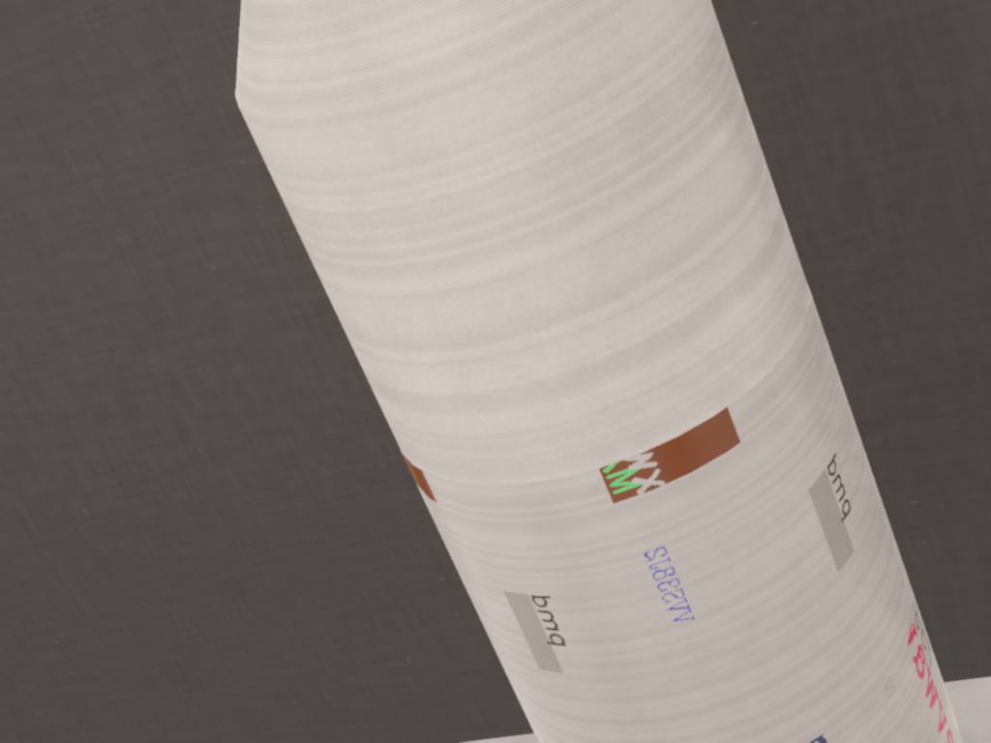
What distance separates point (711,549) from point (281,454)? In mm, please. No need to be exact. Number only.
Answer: 359
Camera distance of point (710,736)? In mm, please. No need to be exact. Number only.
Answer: 369
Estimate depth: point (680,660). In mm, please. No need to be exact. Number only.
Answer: 360
